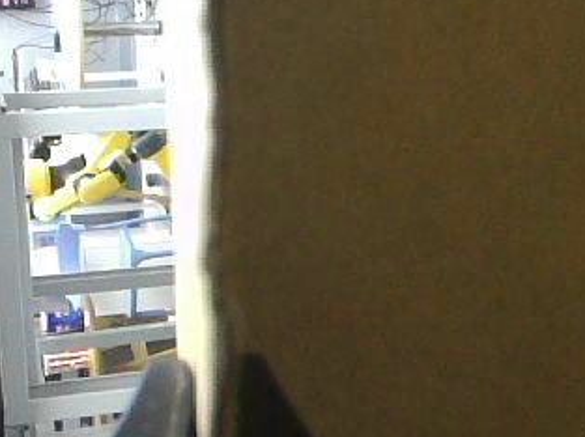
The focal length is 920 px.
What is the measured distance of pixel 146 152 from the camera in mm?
3241

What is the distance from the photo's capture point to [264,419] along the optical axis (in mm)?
98

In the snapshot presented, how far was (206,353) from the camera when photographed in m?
0.111

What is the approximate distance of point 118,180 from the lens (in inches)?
129.75

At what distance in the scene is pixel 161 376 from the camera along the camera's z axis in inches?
4.26

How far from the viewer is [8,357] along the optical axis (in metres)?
1.739

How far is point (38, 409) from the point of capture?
5.961ft

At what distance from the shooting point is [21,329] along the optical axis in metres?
1.731
